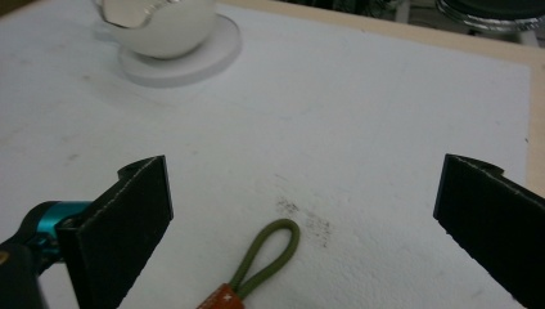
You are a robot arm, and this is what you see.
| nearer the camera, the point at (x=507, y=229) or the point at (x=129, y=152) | The point at (x=507, y=229) |
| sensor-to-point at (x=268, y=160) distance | 257 mm |
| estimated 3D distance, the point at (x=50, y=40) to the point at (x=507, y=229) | 593 mm |
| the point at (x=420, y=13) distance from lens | 1678 mm |
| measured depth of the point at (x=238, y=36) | 383 mm |
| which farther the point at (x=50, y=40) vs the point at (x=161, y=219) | The point at (x=50, y=40) |
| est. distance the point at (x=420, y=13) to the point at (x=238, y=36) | 1746 mm |
